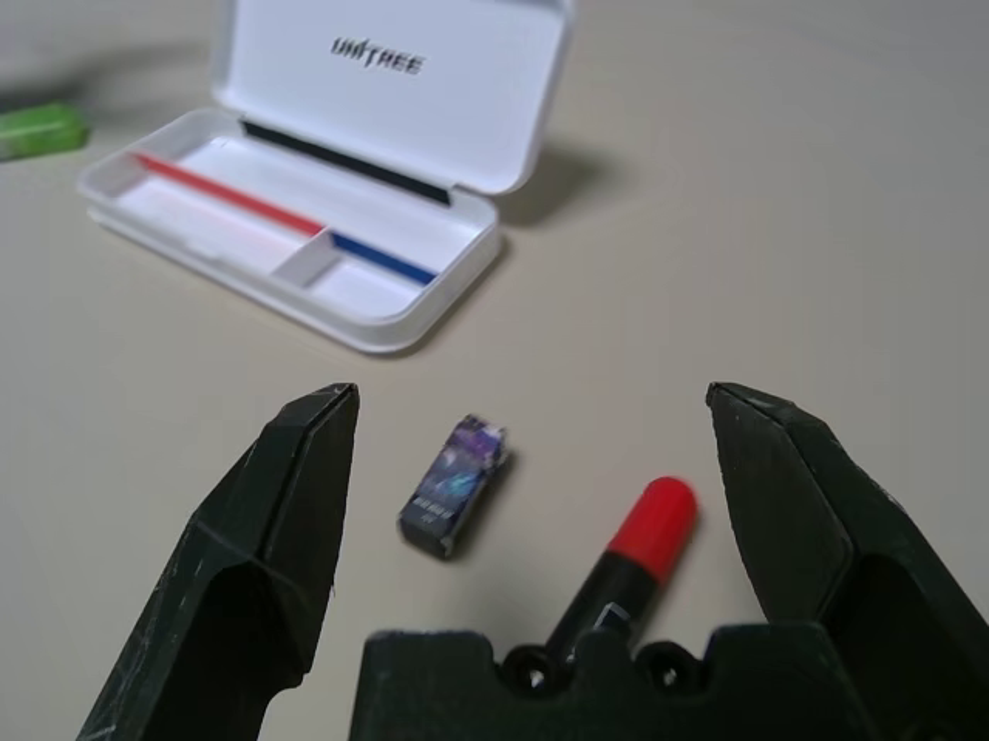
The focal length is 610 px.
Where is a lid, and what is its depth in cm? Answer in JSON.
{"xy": [387, 76], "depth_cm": 27.3}
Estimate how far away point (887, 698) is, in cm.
7.3
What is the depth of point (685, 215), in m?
0.267
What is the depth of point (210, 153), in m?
0.314
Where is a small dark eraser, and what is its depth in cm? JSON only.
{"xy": [455, 485], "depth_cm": 17.3}
